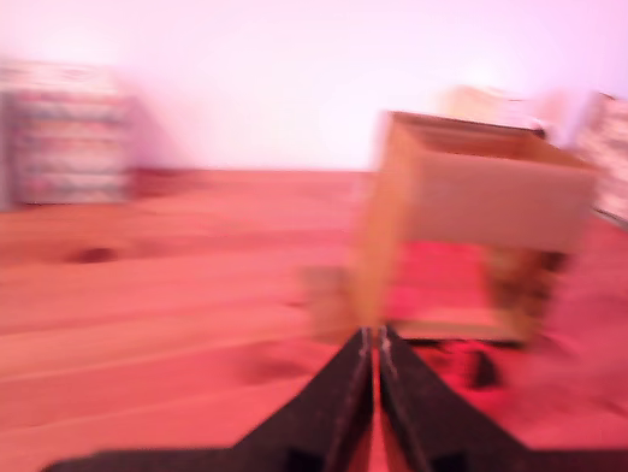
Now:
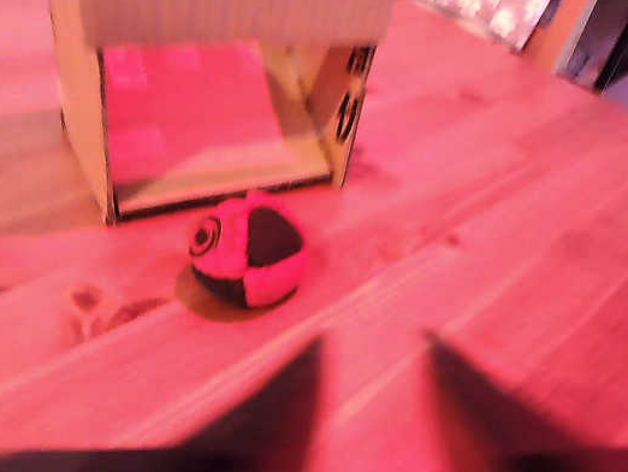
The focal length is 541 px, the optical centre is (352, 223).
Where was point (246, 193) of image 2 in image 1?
[464, 340]
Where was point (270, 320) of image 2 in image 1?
hidden
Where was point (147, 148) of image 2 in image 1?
[401, 301]
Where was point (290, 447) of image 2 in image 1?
on the gripper
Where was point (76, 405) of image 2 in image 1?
hidden
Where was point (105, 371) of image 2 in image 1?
hidden
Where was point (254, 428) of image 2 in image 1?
on the gripper
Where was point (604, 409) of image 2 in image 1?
out of view
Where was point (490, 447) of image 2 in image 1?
on the gripper
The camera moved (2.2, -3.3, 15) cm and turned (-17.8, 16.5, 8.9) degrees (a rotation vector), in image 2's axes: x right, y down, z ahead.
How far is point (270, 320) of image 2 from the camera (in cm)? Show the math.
In image 1: hidden, so can't triangulate
Depth ≈ 26.5 cm
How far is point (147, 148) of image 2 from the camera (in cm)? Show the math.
In image 1: (401, 301)
Lens distortion: small
Corrected for the turn = (401, 301) rotated by (17.8, -16.5, -8.9) degrees = (241, 135)
Shift in x = 241 − 147 = 94 px
Pixels from centre = 241 − 352 = -111 px
Depth = (focal length × move right − pixels from centre × move ahead) ÷ shift = (541 × 2.2 − (-111) × 15) ÷ 94 = (1190.2 − (-1665)) ÷ 94 = 2855.2 ÷ 94 = 30.4 cm
